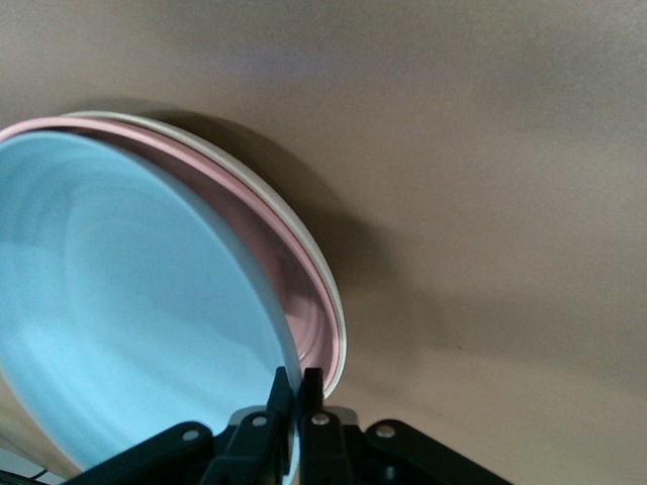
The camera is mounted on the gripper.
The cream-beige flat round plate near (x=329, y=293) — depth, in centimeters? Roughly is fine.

approx. 16 cm

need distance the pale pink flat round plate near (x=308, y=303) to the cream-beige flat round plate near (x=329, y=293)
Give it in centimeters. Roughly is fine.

approx. 3 cm

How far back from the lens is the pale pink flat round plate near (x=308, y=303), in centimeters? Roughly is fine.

approx. 18 cm

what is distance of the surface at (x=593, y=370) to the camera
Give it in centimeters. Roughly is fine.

approx. 18 cm

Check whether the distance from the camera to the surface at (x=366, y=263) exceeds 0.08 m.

yep

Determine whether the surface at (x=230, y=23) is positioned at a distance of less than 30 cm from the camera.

yep

